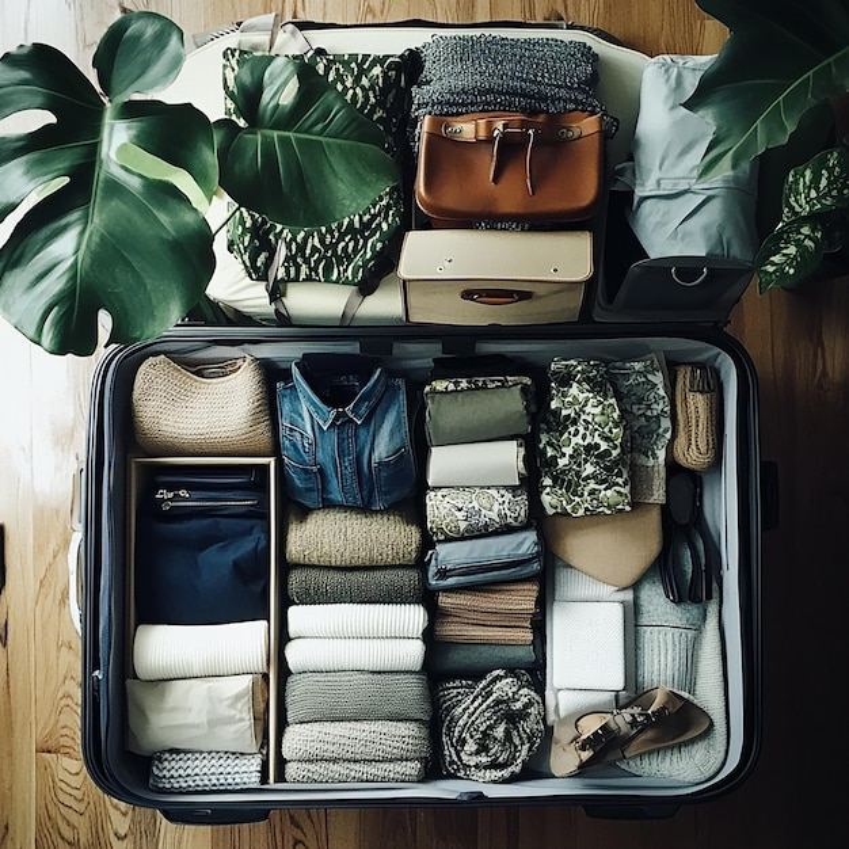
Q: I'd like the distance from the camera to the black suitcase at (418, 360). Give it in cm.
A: 170.8 centimeters or so.
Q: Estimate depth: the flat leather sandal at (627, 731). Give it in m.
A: 1.648 meters from the camera.
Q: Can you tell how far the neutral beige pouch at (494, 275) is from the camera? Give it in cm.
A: It's roughly 154.4 centimeters from the lens.
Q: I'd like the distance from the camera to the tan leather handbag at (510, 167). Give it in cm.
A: Roughly 155.4 centimeters.
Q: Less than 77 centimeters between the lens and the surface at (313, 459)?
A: no
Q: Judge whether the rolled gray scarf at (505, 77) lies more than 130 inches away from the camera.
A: no
